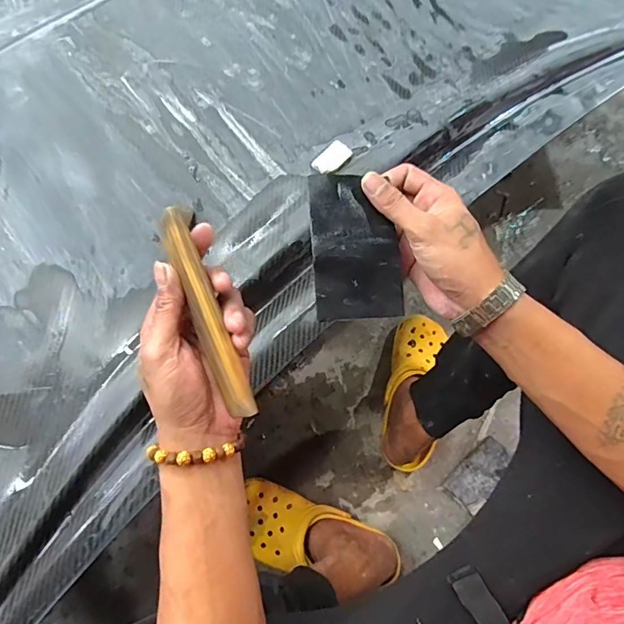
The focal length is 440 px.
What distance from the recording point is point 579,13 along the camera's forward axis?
66.1 cm

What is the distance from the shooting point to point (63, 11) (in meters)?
0.526

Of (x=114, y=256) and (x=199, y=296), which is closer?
(x=199, y=296)

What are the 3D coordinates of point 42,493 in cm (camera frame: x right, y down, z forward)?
(-25.7, 17.3, 42.2)

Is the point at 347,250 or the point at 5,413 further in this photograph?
the point at 5,413

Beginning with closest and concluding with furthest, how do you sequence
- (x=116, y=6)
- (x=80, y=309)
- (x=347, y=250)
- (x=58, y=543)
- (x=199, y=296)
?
1. (x=199, y=296)
2. (x=347, y=250)
3. (x=58, y=543)
4. (x=80, y=309)
5. (x=116, y=6)

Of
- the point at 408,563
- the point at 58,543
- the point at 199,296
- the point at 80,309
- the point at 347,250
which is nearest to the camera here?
the point at 199,296

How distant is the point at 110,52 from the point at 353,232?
40.6 centimetres

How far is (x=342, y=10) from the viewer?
0.589 metres

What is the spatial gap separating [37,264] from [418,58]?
0.543 m

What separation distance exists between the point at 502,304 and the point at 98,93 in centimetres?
49.6

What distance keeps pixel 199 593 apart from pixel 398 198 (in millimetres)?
309

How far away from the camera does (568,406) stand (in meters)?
0.323

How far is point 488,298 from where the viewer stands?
0.320m

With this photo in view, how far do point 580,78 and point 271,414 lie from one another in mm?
687

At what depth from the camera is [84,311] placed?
0.475m

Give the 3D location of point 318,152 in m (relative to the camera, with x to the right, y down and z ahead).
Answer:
(0.008, -0.196, 0.545)

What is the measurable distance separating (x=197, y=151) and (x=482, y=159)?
354 mm

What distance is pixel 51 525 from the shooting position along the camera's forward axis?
42.1 centimetres

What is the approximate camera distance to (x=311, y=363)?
78.7cm

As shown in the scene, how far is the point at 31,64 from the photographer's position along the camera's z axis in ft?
1.665

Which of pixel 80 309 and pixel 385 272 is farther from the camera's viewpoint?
pixel 80 309

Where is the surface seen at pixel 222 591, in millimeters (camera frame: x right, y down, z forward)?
(-59, 185, 293)
